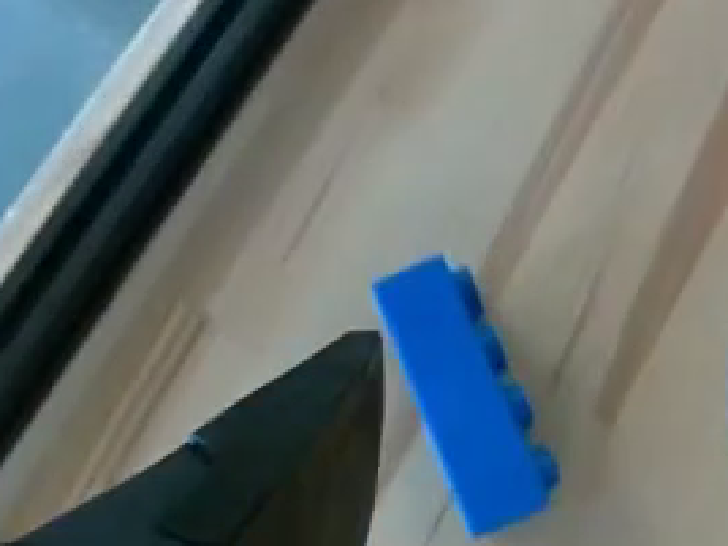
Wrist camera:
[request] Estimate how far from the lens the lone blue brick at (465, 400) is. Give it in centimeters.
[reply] Approximately 20.7 centimeters.
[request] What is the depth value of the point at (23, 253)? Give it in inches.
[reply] 10.0 inches, roughly.
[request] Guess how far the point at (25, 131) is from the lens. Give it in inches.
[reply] It's about 52.7 inches away.
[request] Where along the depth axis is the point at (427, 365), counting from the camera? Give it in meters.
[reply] The depth is 0.211 meters.
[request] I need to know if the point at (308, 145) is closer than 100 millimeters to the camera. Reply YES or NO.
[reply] NO.
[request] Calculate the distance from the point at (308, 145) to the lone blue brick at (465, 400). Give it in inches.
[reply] It comes to 3.9 inches.
